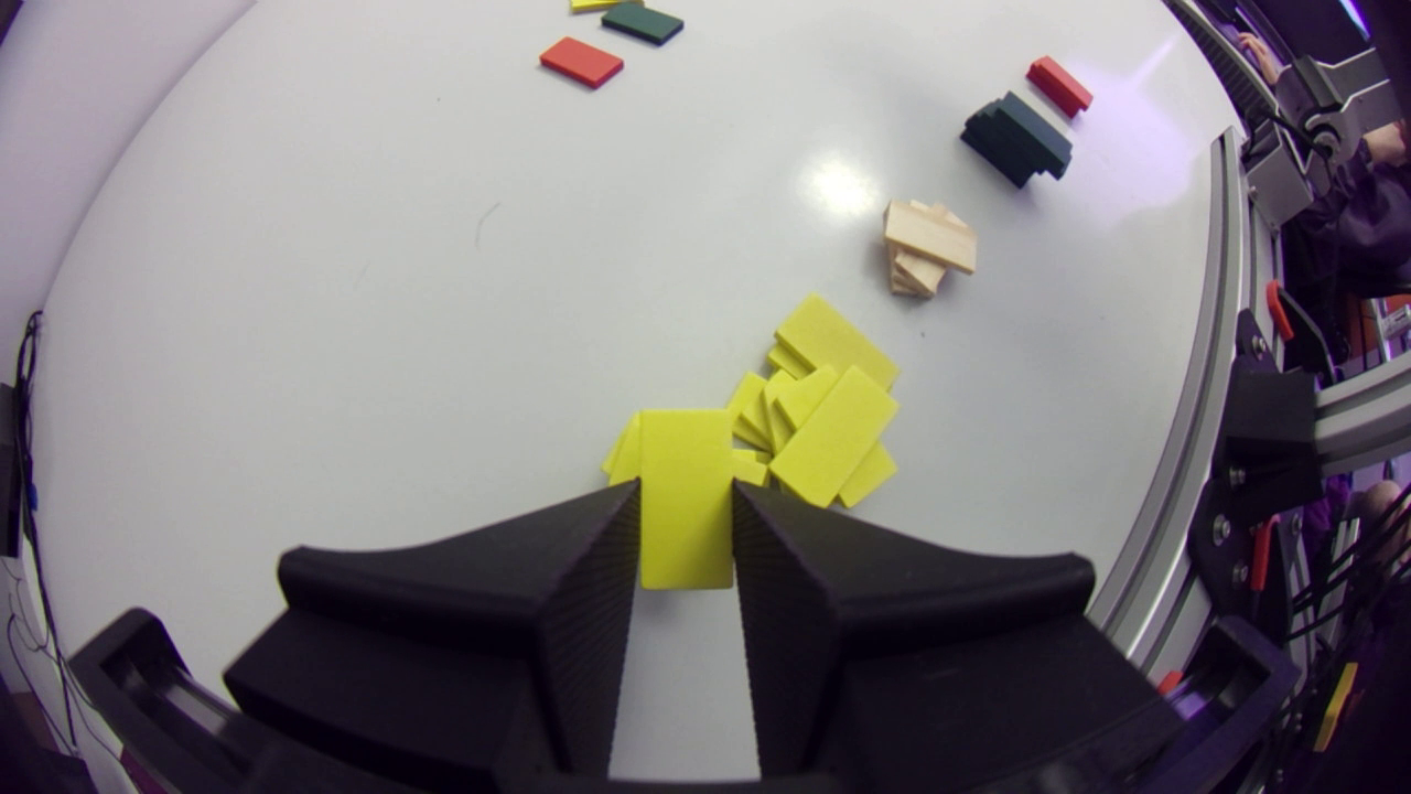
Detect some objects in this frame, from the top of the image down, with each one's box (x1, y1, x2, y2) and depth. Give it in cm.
dark green block: [602, 2, 683, 45], 22.5 cm
red rectangular block: [540, 36, 624, 89], 21.4 cm
red rectangular block: [1027, 56, 1092, 118], 21.4 cm
dark green block: [997, 92, 1071, 178], 16.9 cm
wooden rectangular block: [884, 201, 977, 273], 17.4 cm

